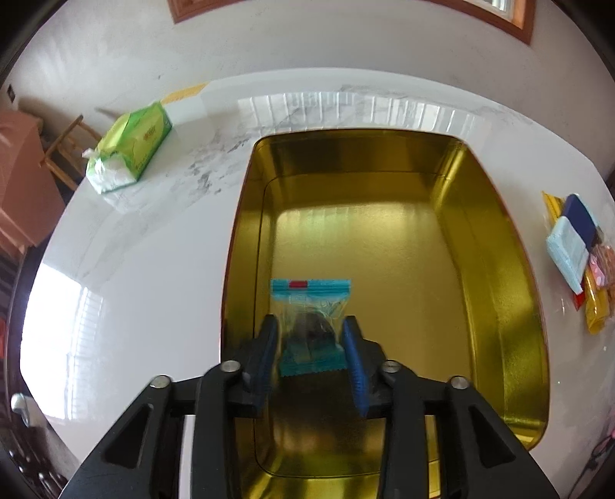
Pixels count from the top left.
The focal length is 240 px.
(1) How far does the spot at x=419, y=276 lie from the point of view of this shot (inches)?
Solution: Its depth is about 6.1in.
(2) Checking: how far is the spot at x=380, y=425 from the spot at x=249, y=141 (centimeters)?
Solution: ~29.3cm
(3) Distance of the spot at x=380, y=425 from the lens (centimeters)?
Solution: 11.3cm, roughly.
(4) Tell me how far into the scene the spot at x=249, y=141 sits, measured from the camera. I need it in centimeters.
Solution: Roughly 24.2cm from the viewpoint.
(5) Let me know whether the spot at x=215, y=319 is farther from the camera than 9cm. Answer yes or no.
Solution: Yes
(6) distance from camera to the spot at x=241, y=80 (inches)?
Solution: Depth: 13.9in.
